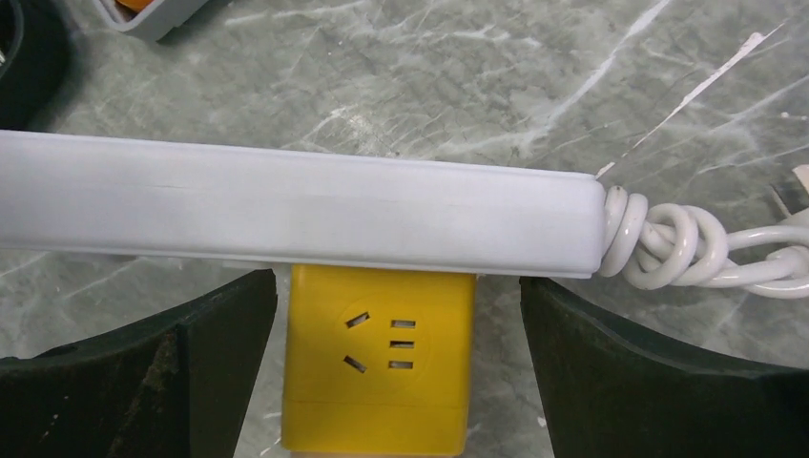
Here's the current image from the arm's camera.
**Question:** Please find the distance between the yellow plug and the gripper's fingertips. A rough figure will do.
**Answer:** Approx. 0.04 meters

